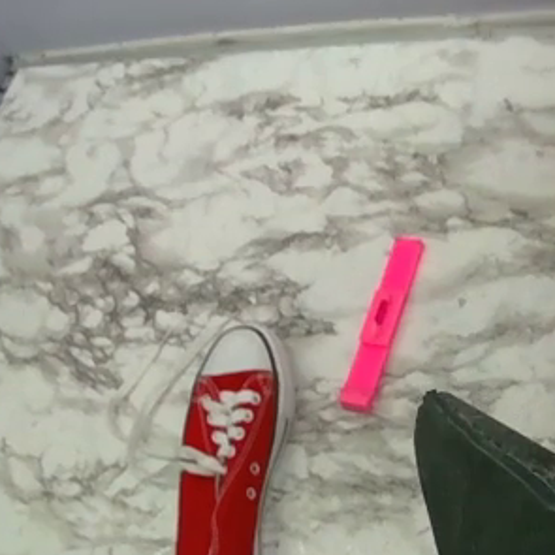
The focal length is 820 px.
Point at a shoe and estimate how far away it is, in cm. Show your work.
Pixel: (243, 396)
Endpoints: (181, 475), (263, 489)
Apparent size = √((263 - 181)² + (489 - 475)²) = 83 px
Physical size ≈ 6.7 cm
Distance = focal length × physical size / apparent size = 820 × 6.7 / 83 = 66.2 cm
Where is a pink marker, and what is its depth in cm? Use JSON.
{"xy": [392, 292], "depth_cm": 67.6}
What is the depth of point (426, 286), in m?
0.678
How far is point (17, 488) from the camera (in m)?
0.759
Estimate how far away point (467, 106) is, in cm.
74.8
